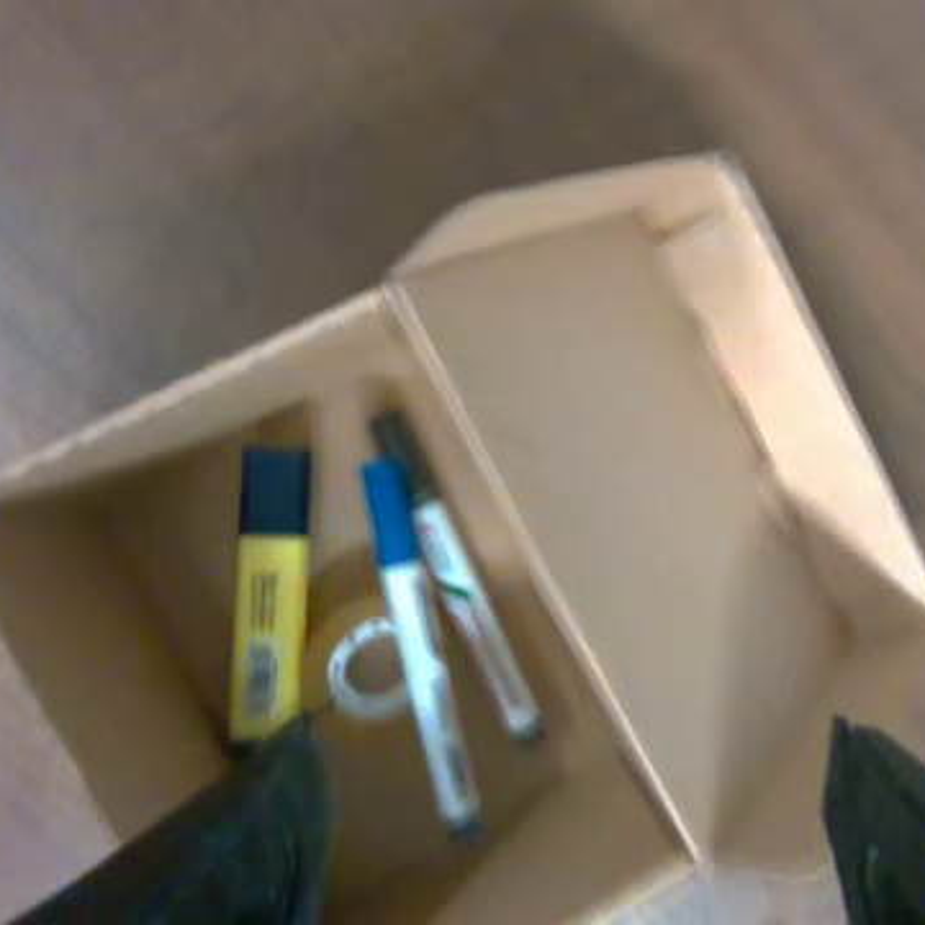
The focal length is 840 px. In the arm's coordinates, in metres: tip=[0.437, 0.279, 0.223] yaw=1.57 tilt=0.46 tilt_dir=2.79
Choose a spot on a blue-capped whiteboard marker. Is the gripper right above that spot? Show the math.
Blue-capped whiteboard marker: at (404, 581)
Where the gripper would land: (484, 548)
Offset right in the picture: about -0.031 m
Offset up in the picture: about -0.011 m
Picture right, in the arm's axes = (cos(yaw), sin(yaw)) = (cos(1.57), sin(1.57)) = (0.001, 1.000)
Picture up, in the arm's axes = (-sin(yaw), cos(yaw)) = (-1.000, 0.001)
Move = offset right * picture right + offset up * picture up = -0.031 * (0.001, 1.000) + (-0.011) * (-1.000, 0.001) = (0.011, -0.031) m
Goal = tip + move = (0.437, 0.279) + (0.011, -0.031) = (0.448, 0.248) m
Distance to move = sqrt(0.011^2 + (-0.031)^2) = 0.033 m
Lined up (within 0.02 m)? 0.033 >= 0.02, so no
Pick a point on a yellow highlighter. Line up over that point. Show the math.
Yellow highlighter: at (273, 515)
Where the gripper would land: (484, 548)
Offset right in the picture: about -0.078 m
Offset up in the picture: about 0.014 m
Picture right, in the arm's axes = (cos(yaw), sin(yaw)) = (cos(1.57), sin(1.57)) = (0.001, 1.000)
Picture up, in the arm's axes = (-sin(yaw), cos(yaw)) = (-1.000, 0.001)
Move = offset right * picture right + offset up * picture up = -0.078 * (0.001, 1.000) + 0.014 * (-1.000, 0.001) = (-0.014, -0.078) m
Goal = tip + move = (0.437, 0.279) + (-0.014, -0.078) = (0.423, 0.201) m
Distance to move = sqrt((-0.014)^2 + (-0.078)^2) = 0.079 m
Lined up to begin with (within 0.02 m)? 0.079 >= 0.02, so no
